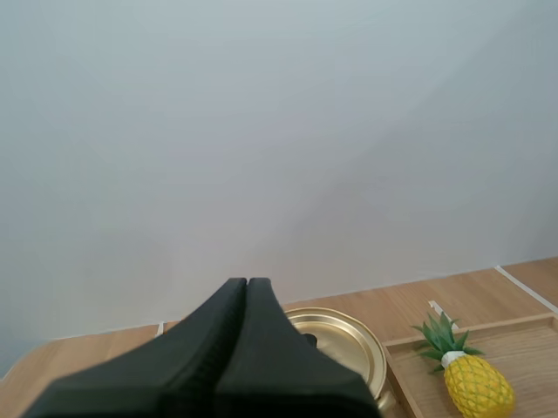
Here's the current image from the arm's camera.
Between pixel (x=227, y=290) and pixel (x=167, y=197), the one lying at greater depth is pixel (x=167, y=197).
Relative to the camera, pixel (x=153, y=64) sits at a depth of forty-three centimetres.
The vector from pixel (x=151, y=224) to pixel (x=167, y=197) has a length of five centimetres.
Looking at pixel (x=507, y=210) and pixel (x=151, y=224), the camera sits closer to pixel (x=151, y=224).
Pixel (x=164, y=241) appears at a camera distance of fifty-two centimetres.
